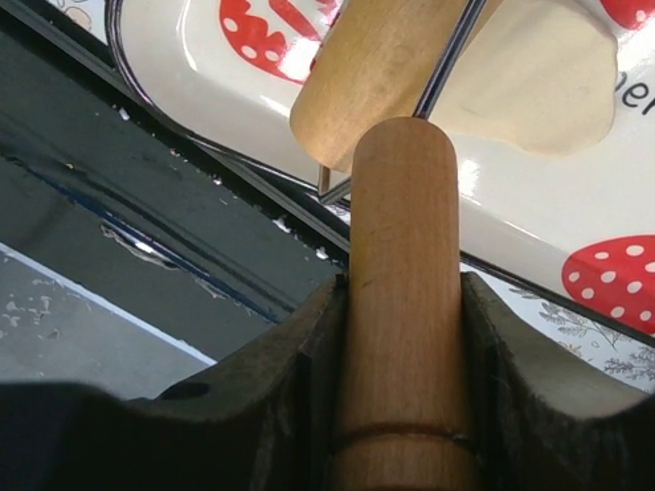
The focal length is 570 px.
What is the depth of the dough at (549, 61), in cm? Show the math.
Physical size: about 6.3 cm
Endpoints: (510, 143), (577, 4)
Size in pixels = sqrt((577 - 510)^2 + (143 - 4)^2) = 154 px
Distance from the camera = focal length * physical size / size in pixels = 570 * 6.3 / 154 = 23.3 cm
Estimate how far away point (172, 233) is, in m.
0.296
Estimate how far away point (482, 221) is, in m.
0.279
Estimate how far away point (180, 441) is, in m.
0.045
